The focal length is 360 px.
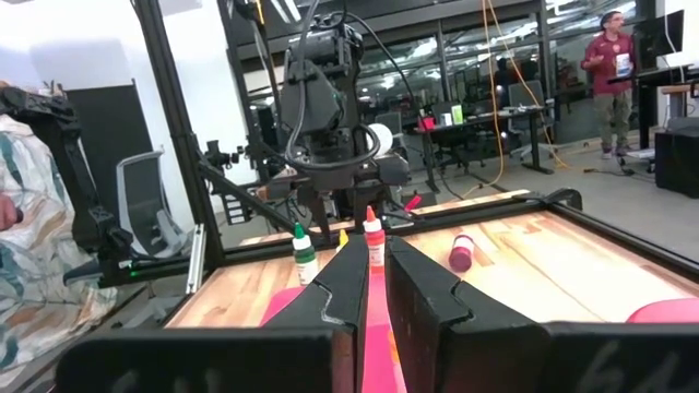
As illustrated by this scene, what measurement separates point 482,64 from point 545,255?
4748 mm

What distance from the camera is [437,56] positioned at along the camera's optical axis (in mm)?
4676

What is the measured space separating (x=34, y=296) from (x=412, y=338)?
3284 millimetres

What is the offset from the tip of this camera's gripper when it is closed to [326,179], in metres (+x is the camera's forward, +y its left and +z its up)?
(0.299, 0.035, 0.035)

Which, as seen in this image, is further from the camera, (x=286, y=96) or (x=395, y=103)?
(x=395, y=103)

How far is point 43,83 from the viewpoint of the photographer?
9.999ft

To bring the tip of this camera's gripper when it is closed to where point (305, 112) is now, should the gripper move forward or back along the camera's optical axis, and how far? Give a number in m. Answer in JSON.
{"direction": "forward", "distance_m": 0.267}

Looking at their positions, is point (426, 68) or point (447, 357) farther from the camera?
point (426, 68)

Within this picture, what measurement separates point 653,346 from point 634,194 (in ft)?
13.076

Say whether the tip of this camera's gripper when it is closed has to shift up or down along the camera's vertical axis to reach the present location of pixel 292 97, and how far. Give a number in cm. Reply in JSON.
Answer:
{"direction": "up", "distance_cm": 12.2}

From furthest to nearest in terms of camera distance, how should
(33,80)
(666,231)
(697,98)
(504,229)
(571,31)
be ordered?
(571,31) > (697,98) > (33,80) > (666,231) > (504,229)

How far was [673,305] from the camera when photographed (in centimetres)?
34.8

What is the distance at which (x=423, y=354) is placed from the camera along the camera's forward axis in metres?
0.074

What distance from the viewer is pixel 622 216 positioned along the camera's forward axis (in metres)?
2.724

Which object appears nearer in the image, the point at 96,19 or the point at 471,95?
the point at 96,19

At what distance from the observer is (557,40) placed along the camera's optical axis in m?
4.606

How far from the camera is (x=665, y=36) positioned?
3462mm

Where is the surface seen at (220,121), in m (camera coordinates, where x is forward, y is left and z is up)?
(3.589, 1.284, 0.735)

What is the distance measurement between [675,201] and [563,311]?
3.379m

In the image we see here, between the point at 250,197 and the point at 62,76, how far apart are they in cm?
342.2

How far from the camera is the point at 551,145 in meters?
4.826

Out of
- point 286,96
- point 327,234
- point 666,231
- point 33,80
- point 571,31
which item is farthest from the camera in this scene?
point 571,31

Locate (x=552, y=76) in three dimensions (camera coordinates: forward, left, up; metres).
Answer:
(4.648, -2.707, 1.549)

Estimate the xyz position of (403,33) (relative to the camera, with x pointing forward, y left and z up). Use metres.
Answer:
(4.629, -0.740, 2.106)

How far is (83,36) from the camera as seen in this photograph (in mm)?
3153

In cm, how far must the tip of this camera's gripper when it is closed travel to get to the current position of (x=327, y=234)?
39.9

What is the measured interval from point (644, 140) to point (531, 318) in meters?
4.670
